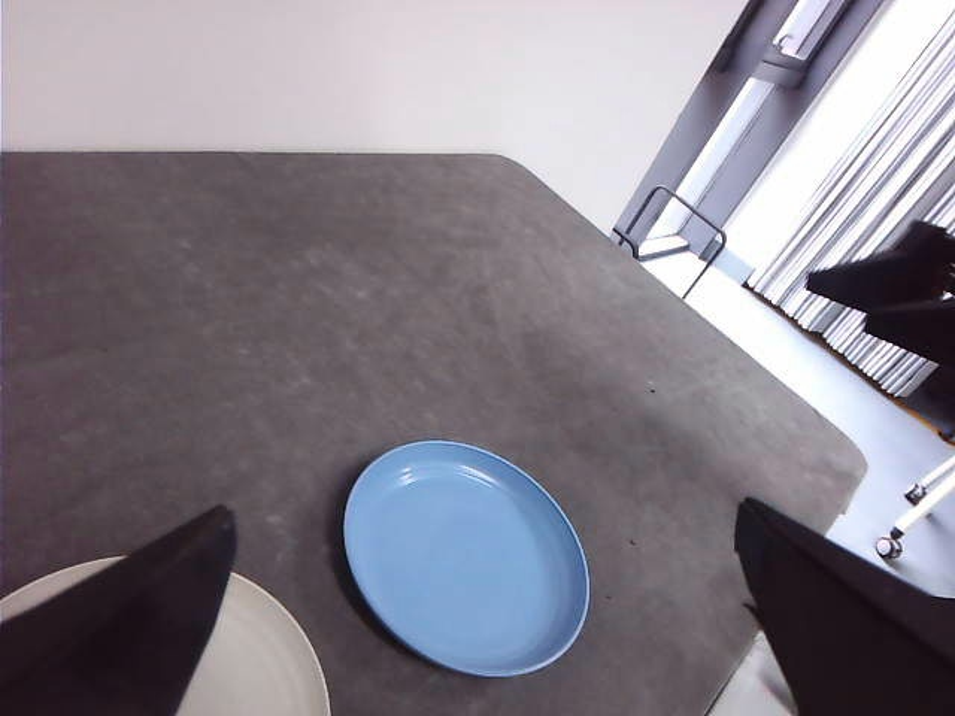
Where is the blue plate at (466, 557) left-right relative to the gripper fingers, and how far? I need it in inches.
0.7 in left
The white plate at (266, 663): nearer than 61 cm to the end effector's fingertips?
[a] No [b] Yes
b
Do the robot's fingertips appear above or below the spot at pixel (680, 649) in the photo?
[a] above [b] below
a
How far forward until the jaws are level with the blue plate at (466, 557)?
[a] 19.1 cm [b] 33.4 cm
b
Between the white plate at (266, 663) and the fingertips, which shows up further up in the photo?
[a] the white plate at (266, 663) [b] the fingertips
b
